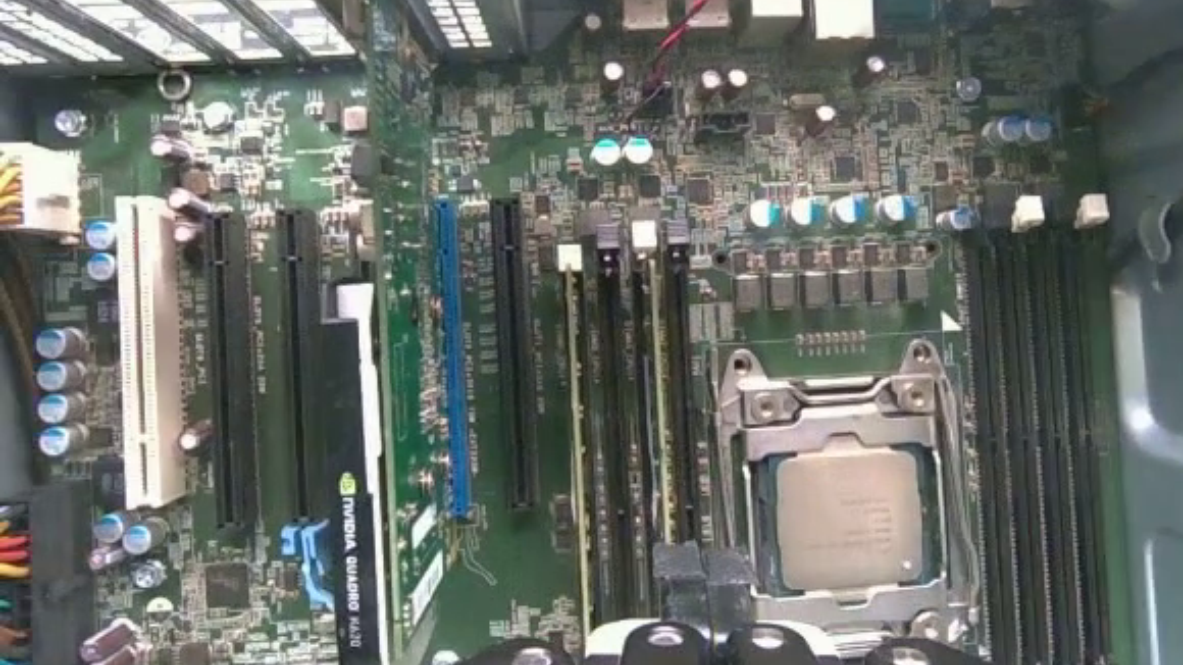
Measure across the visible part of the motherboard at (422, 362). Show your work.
True size ≈ 31.1 cm
Edge pixels: (47, 391), (1092, 311)
Size in pixels = √((1092 − 47)² + (391 − 311)²) = 1048 px
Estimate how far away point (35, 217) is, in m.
0.21
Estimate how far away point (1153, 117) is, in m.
0.23
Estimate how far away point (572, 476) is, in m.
0.24
